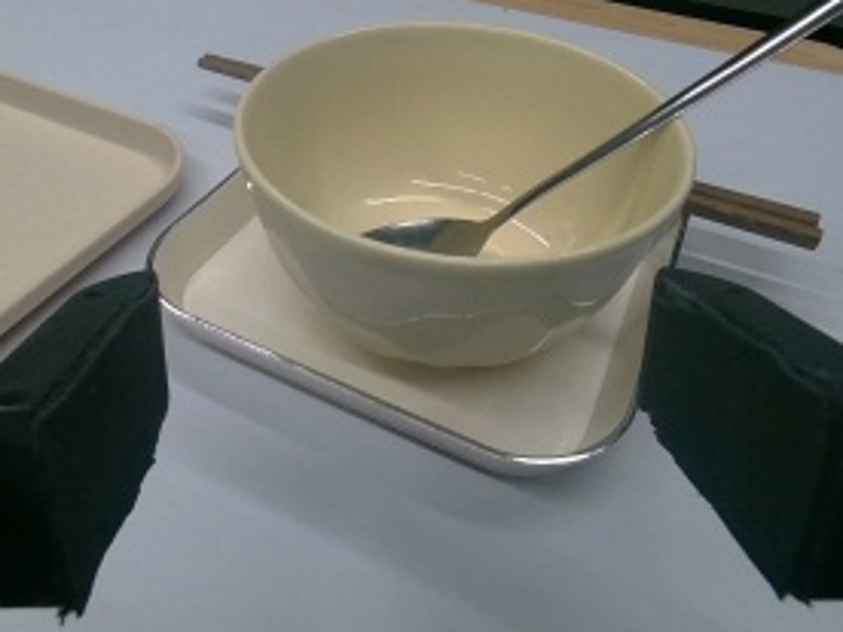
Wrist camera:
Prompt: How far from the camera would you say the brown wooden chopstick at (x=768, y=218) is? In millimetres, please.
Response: About 219 millimetres.

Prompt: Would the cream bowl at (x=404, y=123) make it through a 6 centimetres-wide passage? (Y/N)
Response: N.

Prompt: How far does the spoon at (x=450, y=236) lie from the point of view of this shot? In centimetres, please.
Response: About 20.9 centimetres.

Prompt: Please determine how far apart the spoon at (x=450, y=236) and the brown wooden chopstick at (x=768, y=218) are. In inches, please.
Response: About 4.2 inches.

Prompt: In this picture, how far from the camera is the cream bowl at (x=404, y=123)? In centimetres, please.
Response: About 23.2 centimetres.

